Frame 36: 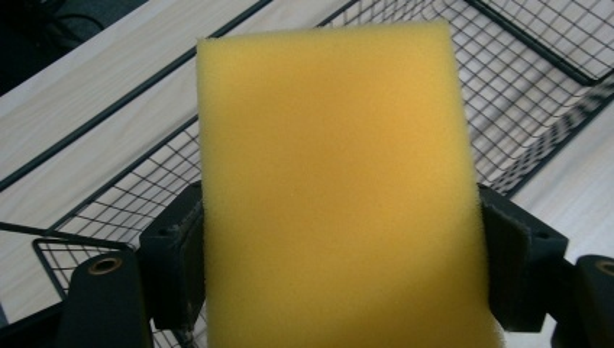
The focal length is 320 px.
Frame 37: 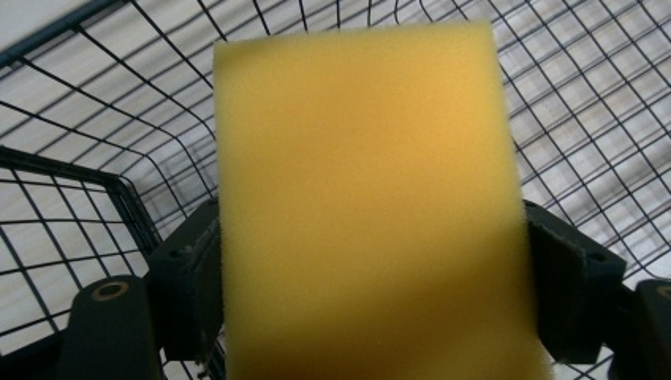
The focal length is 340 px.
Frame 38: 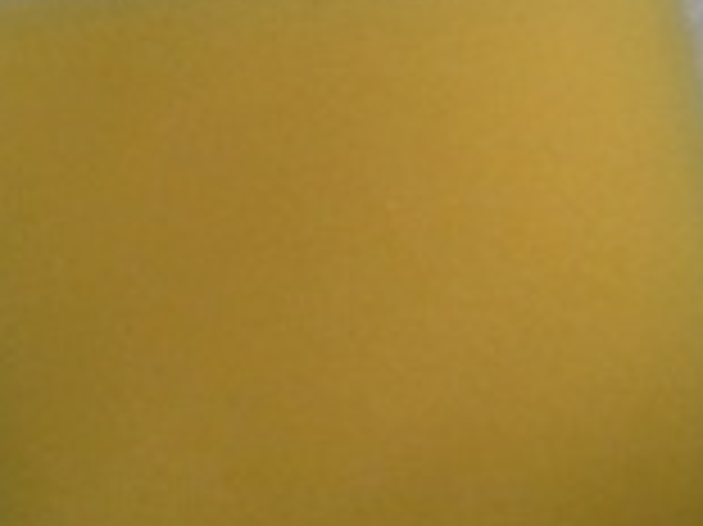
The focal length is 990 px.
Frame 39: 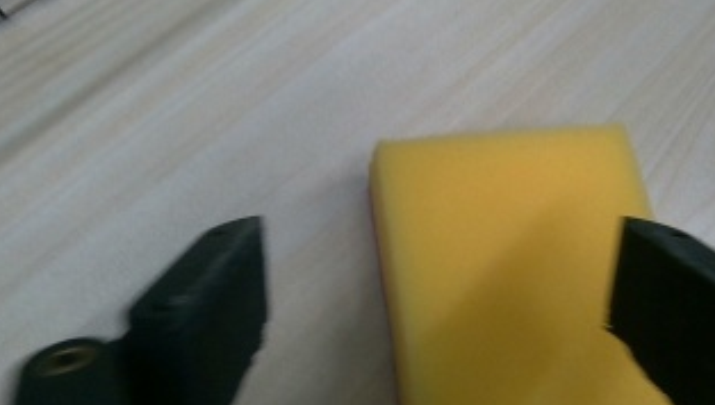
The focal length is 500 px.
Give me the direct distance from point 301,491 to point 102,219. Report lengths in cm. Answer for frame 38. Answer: 2.7 cm.
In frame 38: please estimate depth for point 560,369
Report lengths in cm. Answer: 8.3 cm.
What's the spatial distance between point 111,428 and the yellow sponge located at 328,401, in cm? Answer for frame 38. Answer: 1.8 cm.
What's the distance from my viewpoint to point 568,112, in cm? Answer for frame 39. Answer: 16.7 cm.
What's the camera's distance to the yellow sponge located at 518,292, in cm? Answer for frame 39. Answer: 11.6 cm.
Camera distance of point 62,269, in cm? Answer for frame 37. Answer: 14.3 cm.
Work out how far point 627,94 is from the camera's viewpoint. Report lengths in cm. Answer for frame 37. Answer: 14.2 cm.
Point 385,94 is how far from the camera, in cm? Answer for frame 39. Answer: 16.5 cm.
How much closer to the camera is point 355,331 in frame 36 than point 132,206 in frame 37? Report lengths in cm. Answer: 7.3 cm.
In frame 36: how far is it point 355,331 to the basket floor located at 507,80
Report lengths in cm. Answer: 26.9 cm.
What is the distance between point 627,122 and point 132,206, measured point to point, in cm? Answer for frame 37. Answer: 20.8 cm.
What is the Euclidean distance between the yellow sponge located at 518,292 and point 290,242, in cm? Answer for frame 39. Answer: 6.7 cm.
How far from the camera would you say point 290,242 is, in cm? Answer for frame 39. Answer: 14.8 cm.
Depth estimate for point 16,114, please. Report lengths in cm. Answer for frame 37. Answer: 15.0 cm.
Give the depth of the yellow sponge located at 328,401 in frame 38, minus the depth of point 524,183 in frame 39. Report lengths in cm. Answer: -4.5 cm.
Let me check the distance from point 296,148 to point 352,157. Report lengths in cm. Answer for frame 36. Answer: 1.3 cm.
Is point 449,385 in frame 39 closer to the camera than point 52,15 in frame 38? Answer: No.
